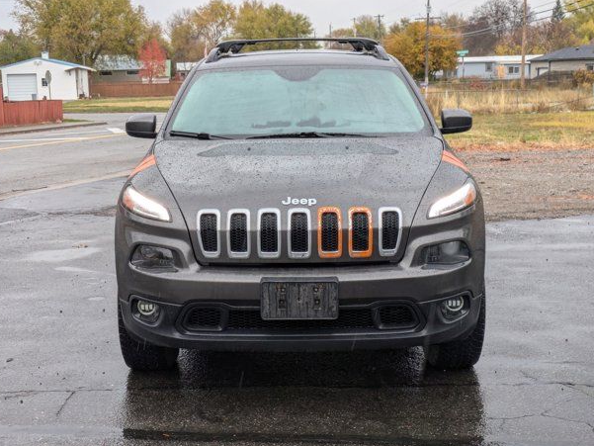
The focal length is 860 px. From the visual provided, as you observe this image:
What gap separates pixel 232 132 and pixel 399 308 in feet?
5.55

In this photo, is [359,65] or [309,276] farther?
[359,65]

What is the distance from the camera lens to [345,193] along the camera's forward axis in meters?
3.95

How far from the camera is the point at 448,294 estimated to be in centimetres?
389

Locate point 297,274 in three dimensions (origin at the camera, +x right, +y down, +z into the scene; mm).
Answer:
(4, 226, 3778)

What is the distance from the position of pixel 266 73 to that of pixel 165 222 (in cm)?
185

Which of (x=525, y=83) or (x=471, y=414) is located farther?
(x=525, y=83)

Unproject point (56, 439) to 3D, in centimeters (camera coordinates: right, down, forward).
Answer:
(-104, 93, 371)

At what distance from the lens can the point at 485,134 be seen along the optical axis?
81.3ft

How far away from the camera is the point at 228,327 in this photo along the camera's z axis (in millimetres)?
3884

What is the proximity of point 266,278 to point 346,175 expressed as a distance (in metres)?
0.70

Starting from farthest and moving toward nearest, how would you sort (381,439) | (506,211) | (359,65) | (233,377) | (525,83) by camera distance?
(525,83) → (506,211) → (359,65) → (233,377) → (381,439)

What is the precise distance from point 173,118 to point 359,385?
202cm

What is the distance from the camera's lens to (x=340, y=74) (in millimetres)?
5496

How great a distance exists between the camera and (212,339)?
3.87m

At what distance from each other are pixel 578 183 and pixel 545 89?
47.1m

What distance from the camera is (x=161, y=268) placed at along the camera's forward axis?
13.0 feet

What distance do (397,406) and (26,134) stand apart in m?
28.6

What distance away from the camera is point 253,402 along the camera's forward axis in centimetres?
416

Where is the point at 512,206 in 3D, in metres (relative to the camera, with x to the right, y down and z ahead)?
(2.71, -0.21, 10.81)

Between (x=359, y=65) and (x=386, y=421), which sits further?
(x=359, y=65)

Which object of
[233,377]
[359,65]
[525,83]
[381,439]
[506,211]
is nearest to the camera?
[381,439]

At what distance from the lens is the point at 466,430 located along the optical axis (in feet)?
12.3
